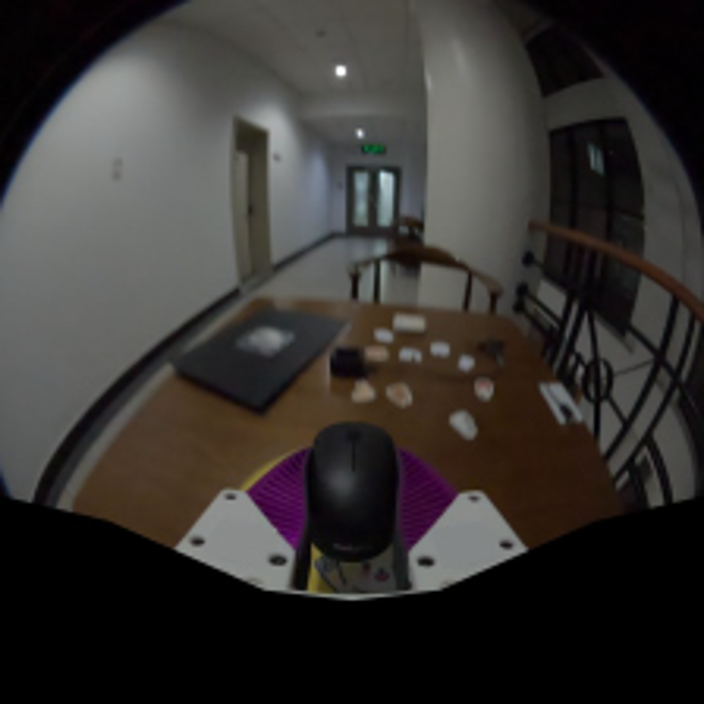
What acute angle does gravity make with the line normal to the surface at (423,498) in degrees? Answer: about 26°
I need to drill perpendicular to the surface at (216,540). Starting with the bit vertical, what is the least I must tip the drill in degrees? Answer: about 26°
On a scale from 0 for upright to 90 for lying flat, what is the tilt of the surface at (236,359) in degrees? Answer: about 88°
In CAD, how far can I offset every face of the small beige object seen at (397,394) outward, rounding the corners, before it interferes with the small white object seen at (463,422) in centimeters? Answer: about 6.0 cm
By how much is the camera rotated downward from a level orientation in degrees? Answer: about 31°
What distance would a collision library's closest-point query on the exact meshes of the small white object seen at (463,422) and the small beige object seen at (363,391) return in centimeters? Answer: about 10.6 cm
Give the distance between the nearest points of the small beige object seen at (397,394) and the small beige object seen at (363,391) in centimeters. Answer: about 1.9 cm
